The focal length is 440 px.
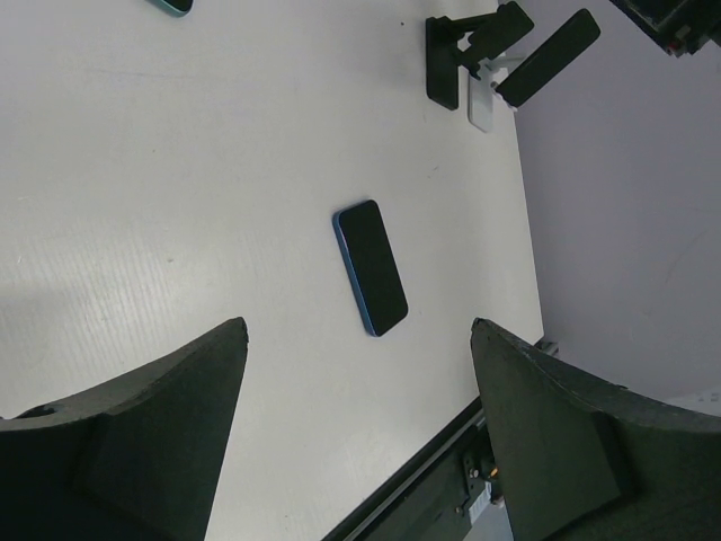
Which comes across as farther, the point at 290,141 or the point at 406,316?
the point at 406,316

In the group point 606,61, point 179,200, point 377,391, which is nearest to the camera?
point 179,200

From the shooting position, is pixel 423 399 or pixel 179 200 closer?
pixel 179 200

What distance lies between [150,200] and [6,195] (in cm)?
8.6

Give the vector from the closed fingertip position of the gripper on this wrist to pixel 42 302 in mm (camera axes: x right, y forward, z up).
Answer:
(-203, 129, 1)

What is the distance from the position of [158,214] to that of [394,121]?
12.63 inches

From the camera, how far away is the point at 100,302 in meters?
0.303

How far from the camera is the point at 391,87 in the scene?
1.773ft

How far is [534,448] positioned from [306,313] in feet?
1.155

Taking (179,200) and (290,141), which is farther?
(290,141)

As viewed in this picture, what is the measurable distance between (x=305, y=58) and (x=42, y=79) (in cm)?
23.9

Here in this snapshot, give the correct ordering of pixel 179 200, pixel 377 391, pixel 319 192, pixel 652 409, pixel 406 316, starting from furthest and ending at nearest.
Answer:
pixel 406 316 > pixel 377 391 > pixel 319 192 > pixel 179 200 > pixel 652 409

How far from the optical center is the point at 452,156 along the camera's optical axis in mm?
637

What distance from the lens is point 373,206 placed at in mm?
499

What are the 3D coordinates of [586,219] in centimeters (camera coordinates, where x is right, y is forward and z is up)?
(41.2, 81.0, 10.8)

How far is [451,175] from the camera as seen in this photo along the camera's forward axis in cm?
63.3

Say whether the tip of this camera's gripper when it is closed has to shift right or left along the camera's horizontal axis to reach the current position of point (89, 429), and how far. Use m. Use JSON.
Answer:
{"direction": "left", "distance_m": 0.039}

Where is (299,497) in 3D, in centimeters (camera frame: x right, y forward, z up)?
(-6.1, 42.0, -21.0)

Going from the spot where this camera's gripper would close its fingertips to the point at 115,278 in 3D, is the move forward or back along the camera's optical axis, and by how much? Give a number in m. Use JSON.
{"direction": "forward", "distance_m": 0.161}

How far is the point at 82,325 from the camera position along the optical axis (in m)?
0.295

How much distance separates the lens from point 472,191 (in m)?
0.675

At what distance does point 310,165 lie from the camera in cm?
44.3

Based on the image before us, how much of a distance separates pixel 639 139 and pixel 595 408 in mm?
814

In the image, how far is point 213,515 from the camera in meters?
0.357

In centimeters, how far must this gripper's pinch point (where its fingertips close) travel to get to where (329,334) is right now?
31.0

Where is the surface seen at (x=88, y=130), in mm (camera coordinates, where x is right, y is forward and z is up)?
(-189, 301, 101)

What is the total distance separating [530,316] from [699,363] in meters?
0.285
